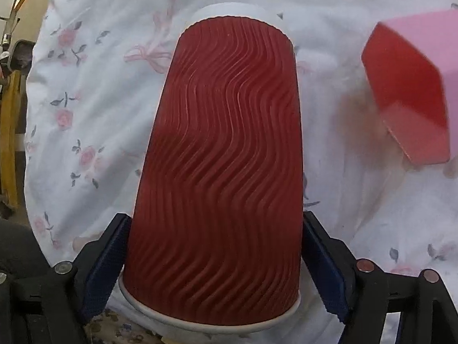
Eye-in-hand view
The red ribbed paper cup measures 2.4 inches across.
